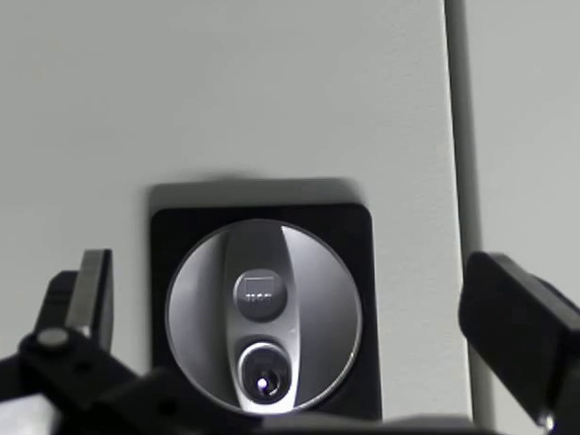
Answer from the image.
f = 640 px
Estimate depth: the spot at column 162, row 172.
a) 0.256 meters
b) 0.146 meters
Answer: a)
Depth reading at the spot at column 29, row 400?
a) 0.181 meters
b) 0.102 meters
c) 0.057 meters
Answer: b)
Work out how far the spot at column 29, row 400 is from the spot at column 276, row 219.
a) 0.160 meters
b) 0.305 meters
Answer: a)
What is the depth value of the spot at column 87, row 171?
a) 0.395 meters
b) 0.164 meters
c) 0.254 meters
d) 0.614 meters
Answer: c)
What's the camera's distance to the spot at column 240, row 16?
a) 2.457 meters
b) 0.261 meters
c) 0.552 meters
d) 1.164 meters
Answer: b)
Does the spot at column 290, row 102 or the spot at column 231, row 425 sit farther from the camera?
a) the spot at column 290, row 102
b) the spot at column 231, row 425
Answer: a)
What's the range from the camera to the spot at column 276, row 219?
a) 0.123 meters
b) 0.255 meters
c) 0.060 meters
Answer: b)
